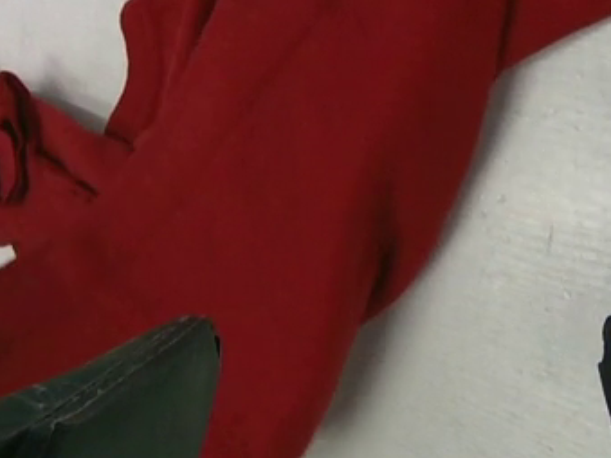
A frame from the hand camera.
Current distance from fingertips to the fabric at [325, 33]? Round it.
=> 15 cm
